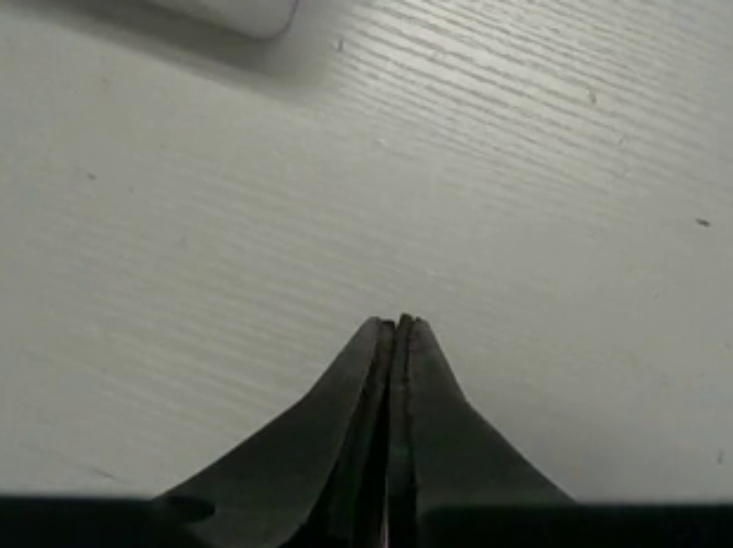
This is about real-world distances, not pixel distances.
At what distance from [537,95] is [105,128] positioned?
0.140 m

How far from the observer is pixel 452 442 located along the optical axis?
0.094m

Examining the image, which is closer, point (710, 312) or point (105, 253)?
point (710, 312)

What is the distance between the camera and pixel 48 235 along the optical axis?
310 mm

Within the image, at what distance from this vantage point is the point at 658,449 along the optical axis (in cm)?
28.9

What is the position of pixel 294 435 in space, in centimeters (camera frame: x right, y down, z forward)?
(-0.7, 1.6, 9.6)

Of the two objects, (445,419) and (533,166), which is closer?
(445,419)

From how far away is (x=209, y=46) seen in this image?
300mm

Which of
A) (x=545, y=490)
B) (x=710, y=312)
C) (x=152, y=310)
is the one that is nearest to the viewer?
(x=545, y=490)

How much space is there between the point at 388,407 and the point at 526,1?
0.210m

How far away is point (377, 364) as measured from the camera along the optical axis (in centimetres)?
12.1

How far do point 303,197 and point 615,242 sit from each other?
0.100m

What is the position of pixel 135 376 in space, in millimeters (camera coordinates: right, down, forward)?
(-74, 33, 309)

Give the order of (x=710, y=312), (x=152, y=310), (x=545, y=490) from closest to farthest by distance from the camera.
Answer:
(x=545, y=490) → (x=710, y=312) → (x=152, y=310)

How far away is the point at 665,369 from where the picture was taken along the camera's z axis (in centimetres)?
28.7

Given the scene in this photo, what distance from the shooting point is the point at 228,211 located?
302 millimetres

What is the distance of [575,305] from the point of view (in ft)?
0.950

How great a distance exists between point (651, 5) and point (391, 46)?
83 millimetres

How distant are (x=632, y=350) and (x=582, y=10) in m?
0.108

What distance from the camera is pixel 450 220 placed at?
0.961 ft

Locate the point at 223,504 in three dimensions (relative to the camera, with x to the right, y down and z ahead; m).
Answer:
(-0.012, 0.019, 0.077)

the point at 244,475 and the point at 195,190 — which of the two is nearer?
the point at 244,475

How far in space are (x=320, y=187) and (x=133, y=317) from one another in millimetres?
74
